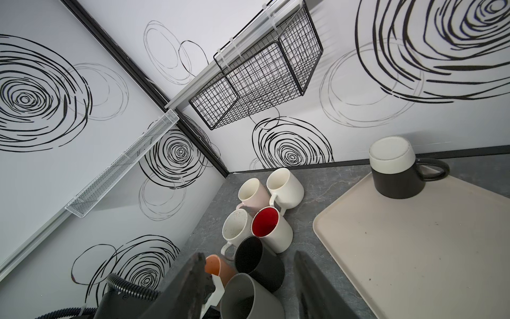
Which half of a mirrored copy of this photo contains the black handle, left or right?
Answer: left
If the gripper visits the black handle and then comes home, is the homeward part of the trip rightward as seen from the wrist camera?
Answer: no
